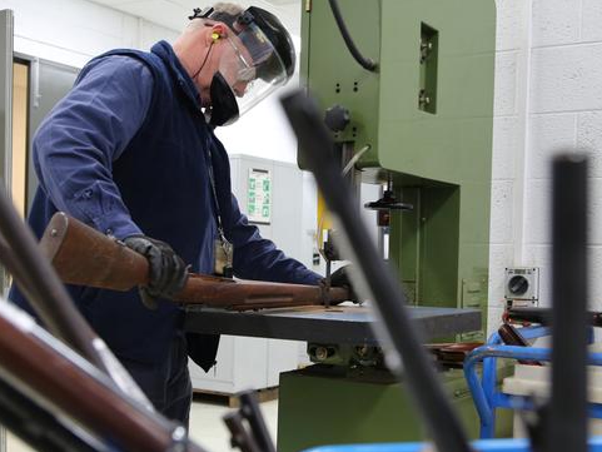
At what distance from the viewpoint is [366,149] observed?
1.55 metres

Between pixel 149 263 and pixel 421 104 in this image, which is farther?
pixel 421 104

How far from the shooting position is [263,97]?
6.50ft

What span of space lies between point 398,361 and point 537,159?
226cm

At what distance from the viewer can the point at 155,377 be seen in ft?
5.12

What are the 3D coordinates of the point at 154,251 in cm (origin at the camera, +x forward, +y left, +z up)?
(107, 22, -4)

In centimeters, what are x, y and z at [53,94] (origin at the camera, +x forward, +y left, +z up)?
(424, 146, 77)

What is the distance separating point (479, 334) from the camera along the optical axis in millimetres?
2154

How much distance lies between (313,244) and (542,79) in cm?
306

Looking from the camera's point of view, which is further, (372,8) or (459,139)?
(459,139)

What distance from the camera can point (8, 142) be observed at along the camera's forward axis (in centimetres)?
328

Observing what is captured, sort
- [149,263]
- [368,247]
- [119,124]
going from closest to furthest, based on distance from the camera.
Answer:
[368,247] → [149,263] → [119,124]

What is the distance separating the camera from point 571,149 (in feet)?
0.75

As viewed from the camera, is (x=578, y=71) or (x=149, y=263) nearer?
(x=149, y=263)

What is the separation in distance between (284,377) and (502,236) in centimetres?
117

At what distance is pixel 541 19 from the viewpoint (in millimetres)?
2400

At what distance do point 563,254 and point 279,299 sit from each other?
4.19 ft

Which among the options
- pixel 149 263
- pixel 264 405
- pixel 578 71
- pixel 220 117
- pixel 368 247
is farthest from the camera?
pixel 264 405

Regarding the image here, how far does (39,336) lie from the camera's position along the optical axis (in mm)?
276

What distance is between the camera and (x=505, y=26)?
2.44 m

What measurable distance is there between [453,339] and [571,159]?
71.0 inches

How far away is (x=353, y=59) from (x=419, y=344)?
1356 mm

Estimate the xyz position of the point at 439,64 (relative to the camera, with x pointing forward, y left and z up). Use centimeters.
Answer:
(181, -34, 39)
